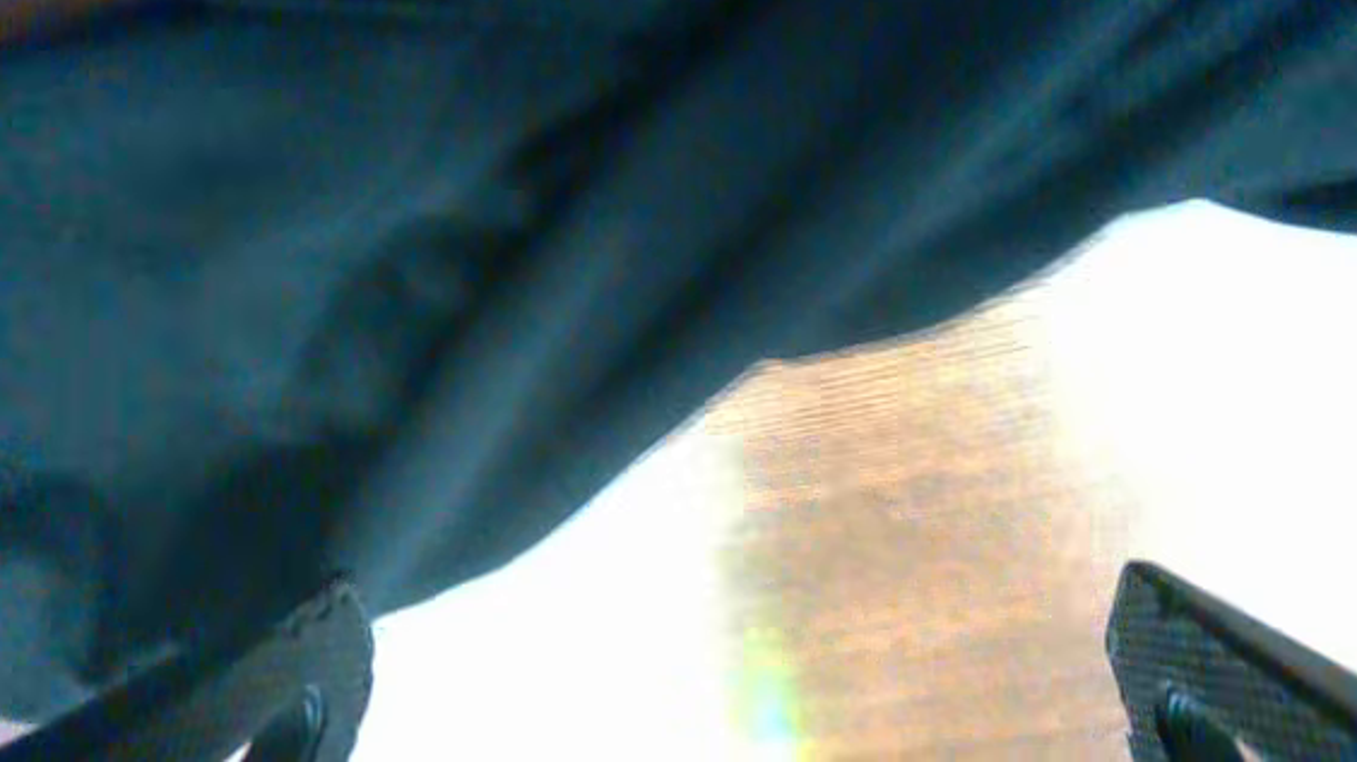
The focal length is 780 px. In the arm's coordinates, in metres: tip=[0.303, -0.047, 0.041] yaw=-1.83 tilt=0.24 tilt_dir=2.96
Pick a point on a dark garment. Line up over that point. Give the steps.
Dark garment: at (424, 195)
Where the gripper would land: (736, 339)
Error right in the image ≈ -0.046 m
Error up in the image ≈ 0.028 m
Image right, in the arm's axes = (cos(yaw), sin(yaw)) = (cos(-1.83), sin(-1.83)) = (-0.256, -0.967)
Image up, in the arm's axes = (-sin(yaw), cos(yaw)) = (0.967, -0.256)
Move = error right * image right + error up * image up = -0.046 * (-0.256, -0.967) + 0.028 * (0.967, -0.256) = (0.039, 0.037) m
Target = tip + move = (0.303, -0.047) + (0.039, 0.037) = (0.342, -0.010) m
Length of the move = sqrt(0.039^2 + 0.037^2) = 0.054 m
Lined up already (within 0.02 m)? 0.054 >= 0.02, so no
